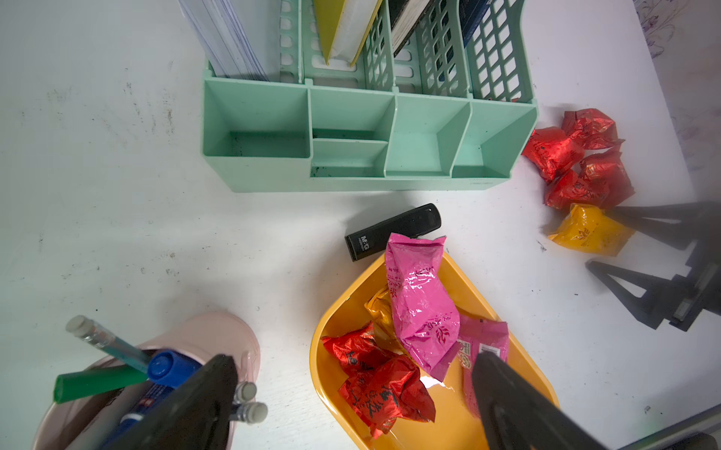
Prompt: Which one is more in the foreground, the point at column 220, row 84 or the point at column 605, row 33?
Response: The point at column 220, row 84.

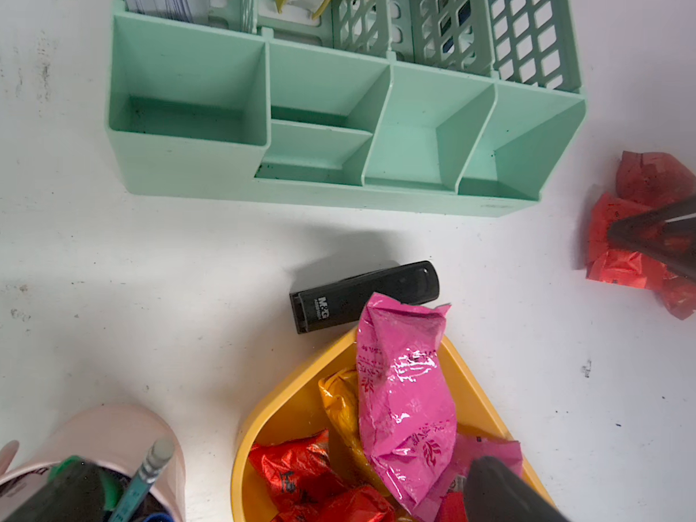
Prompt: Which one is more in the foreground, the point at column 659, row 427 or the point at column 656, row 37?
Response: The point at column 659, row 427.

